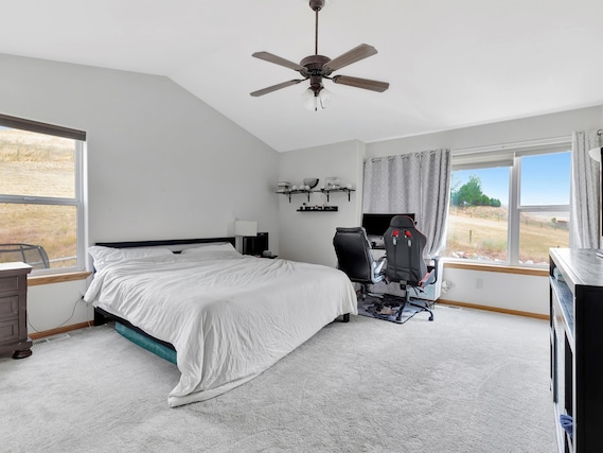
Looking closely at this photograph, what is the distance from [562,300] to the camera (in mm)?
1390

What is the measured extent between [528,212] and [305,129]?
3296 mm

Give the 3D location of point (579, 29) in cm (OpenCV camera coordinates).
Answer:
(216, -154, 238)

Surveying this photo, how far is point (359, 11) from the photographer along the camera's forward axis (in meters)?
2.55

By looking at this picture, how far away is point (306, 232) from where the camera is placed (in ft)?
17.7

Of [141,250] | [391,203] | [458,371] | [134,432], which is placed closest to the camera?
[134,432]

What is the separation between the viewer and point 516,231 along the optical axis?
4.03 m

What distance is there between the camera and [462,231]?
4430 mm

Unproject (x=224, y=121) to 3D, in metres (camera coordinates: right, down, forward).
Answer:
(-1.24, -1.67, 4.80)

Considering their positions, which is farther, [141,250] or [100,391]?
[141,250]

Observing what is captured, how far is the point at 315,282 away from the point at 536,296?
2901 mm

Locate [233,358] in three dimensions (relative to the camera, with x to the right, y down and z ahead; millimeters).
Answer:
(-475, 917, 2103)

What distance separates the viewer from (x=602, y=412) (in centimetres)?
88

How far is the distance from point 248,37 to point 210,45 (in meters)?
0.43

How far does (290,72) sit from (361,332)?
9.81ft

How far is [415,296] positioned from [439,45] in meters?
3.16

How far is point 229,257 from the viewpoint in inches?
163

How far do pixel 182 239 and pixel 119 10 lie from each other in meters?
2.66

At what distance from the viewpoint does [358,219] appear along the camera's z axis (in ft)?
16.1

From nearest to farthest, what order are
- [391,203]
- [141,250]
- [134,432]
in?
1. [134,432]
2. [141,250]
3. [391,203]

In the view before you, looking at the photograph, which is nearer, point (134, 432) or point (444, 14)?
point (134, 432)

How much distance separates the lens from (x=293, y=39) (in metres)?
3.01

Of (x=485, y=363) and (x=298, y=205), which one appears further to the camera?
(x=298, y=205)
